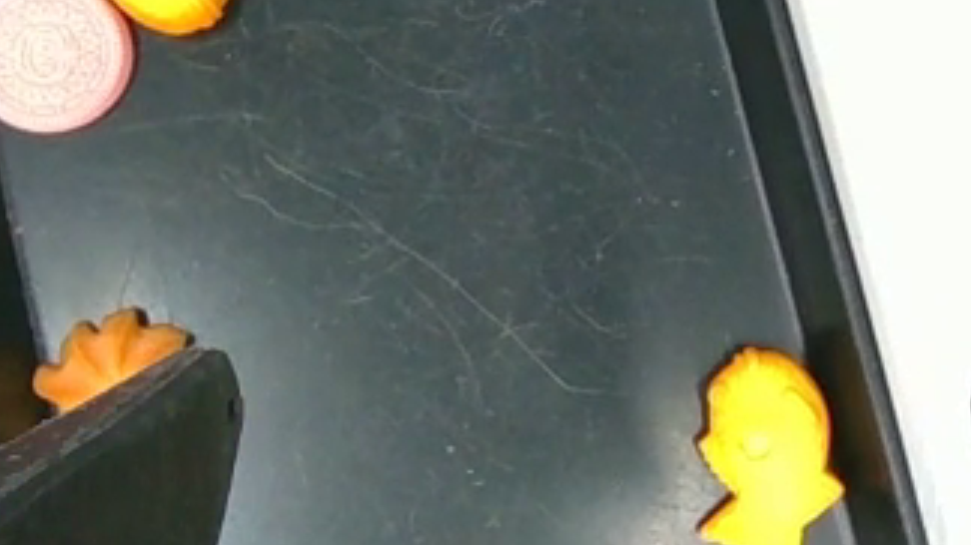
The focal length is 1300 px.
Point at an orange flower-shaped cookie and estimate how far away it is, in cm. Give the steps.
Position in the image: (97, 348)
Edge pixels: (34, 390), (151, 323)
Size in the image = sqrt((151 - 34)^2 + (390 - 323)^2) = 135 px
Physical size ≈ 3.6 cm
Depth = focal length * physical size / size in the image = 1300 * 3.6 / 135 = 34.7 cm
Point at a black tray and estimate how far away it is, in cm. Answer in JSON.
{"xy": [451, 184], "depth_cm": 37.5}
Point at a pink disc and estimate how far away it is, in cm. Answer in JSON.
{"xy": [46, 55], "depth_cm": 36.4}
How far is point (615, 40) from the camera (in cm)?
38.3
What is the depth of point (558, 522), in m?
0.368
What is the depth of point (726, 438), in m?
0.362
